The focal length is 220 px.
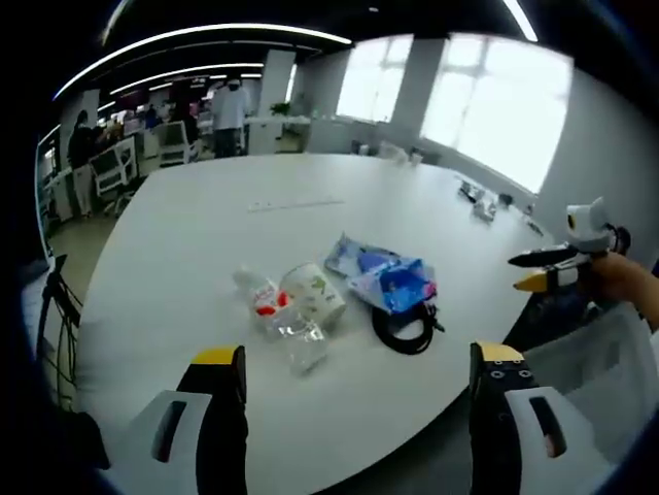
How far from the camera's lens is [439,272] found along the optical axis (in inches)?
18.56

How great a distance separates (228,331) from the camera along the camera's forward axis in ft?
0.85

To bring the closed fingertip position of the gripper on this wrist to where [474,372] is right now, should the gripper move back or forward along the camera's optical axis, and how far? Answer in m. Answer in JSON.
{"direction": "back", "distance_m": 0.039}

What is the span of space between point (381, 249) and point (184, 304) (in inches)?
15.85

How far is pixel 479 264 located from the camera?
54.4 centimetres

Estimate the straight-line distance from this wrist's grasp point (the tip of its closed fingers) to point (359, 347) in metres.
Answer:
0.19

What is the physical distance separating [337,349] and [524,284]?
27.2cm

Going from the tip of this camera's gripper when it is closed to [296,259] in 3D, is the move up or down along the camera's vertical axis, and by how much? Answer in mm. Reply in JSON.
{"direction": "up", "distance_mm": 42}

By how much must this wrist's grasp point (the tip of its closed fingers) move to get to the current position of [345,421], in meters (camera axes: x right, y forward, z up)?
(-0.005, 0.079, -0.144)

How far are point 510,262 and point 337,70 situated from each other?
5.17m

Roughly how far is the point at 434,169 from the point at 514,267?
1150 mm

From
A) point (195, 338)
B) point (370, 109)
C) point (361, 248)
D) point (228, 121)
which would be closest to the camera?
point (195, 338)

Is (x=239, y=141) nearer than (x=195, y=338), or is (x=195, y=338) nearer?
(x=195, y=338)

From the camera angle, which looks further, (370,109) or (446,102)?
(370,109)

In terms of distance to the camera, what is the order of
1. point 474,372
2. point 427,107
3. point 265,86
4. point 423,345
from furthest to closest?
point 265,86 → point 427,107 → point 423,345 → point 474,372

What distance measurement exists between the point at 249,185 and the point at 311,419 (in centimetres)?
67.8

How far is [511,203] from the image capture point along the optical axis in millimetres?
1312

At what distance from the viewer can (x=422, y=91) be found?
7.417ft

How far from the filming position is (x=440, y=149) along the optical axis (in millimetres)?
2370

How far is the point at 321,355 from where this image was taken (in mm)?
258

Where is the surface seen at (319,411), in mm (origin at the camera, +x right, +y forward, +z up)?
(-38, 207, -184)

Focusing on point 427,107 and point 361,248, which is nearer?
point 361,248

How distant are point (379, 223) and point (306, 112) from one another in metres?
5.78

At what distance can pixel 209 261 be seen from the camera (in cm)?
35.1

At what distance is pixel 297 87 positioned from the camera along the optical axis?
4.43m

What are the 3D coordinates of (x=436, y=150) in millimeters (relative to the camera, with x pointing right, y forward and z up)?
(1070, 2422, 1337)

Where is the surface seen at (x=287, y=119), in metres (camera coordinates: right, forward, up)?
(-0.954, 2.685, 2.004)
